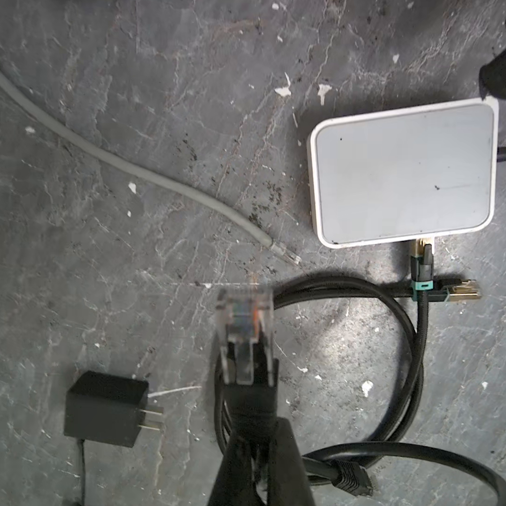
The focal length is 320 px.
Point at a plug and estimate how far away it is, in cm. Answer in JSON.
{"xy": [107, 410], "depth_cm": 21.6}
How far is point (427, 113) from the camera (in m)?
0.175
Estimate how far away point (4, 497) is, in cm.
26.5
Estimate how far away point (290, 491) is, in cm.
6.5
